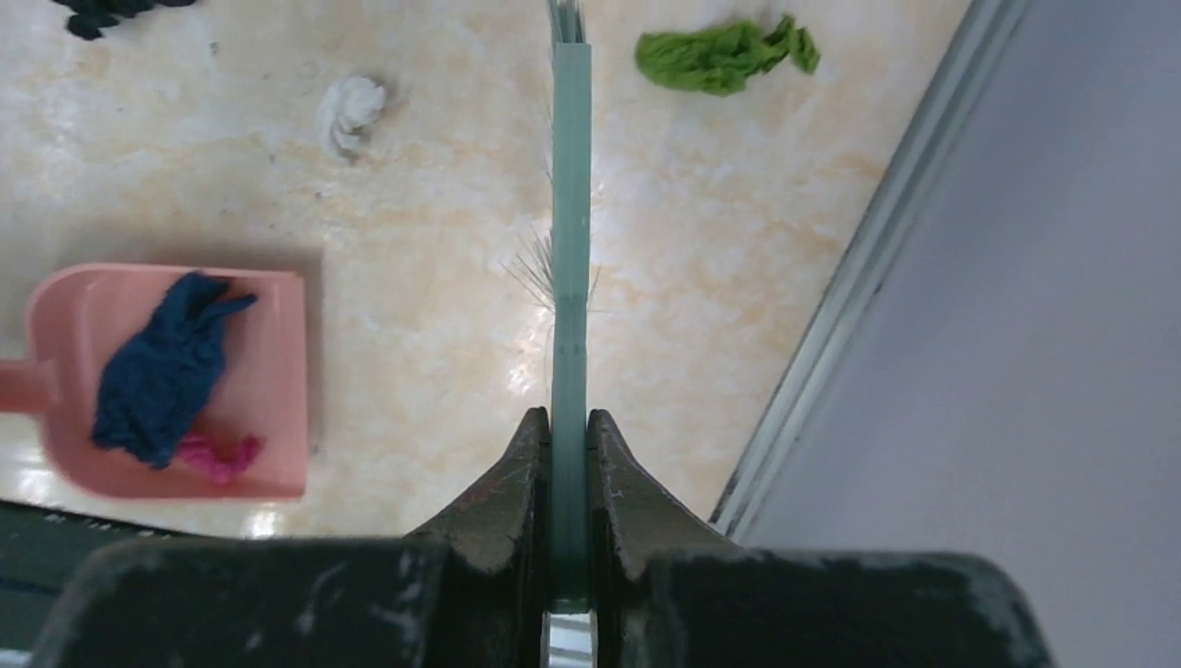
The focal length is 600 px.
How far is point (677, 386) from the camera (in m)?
0.409
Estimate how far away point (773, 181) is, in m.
0.365
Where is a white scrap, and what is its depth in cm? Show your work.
Pixel: (350, 107)
Endpoints: (322, 101), (367, 126)
Span in the image = sqrt((367 - 322)^2 + (126 - 101)^2) = 51 px
Actual span ≈ 2.6 cm
Distance = focal length * actual span / span in the image = 600 * 2.6 / 51 = 30.6 cm
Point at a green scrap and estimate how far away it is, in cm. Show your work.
Pixel: (702, 61)
Endpoints: (641, 70), (815, 46)
Span in the image = sqrt((815 - 641)^2 + (70 - 46)^2) = 176 px
Actual span ≈ 9.4 cm
Distance = focal length * actual span / span in the image = 600 * 9.4 / 176 = 32.0 cm
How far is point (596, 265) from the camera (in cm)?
36.9
